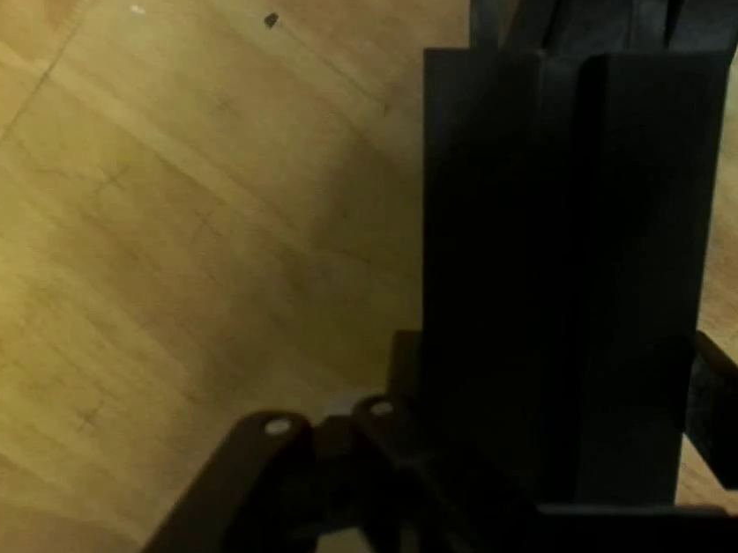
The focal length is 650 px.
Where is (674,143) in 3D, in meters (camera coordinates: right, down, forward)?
(0.065, -0.028, 0.132)

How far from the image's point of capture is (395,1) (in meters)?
0.281

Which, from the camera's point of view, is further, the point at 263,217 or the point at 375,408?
the point at 263,217

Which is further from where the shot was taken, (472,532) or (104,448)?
(104,448)

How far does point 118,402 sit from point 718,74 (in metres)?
0.276

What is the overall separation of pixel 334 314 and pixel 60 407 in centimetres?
13.1

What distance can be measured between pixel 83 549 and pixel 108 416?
0.065 m

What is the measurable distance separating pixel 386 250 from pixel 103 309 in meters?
0.129

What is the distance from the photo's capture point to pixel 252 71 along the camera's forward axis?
28.7 centimetres

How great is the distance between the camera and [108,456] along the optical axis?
0.309 meters

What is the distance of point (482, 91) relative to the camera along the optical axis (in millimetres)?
134

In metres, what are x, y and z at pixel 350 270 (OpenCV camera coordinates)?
(-0.008, -0.003, 0.295)

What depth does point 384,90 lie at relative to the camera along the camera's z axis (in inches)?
11.22

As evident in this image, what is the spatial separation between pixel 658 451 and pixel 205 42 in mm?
242

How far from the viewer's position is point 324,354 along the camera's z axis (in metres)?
0.299

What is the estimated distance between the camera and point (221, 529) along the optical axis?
0.298 ft

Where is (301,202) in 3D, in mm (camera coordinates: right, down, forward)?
(-30, -33, 292)

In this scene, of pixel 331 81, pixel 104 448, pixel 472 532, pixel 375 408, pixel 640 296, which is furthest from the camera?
pixel 104 448

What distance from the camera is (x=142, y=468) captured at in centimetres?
30.9

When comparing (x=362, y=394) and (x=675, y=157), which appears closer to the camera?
(x=675, y=157)

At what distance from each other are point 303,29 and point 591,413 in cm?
21.1

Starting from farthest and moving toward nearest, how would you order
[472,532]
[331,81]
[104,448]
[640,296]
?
[104,448] > [331,81] > [640,296] > [472,532]

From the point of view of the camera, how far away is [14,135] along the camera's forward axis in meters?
0.296
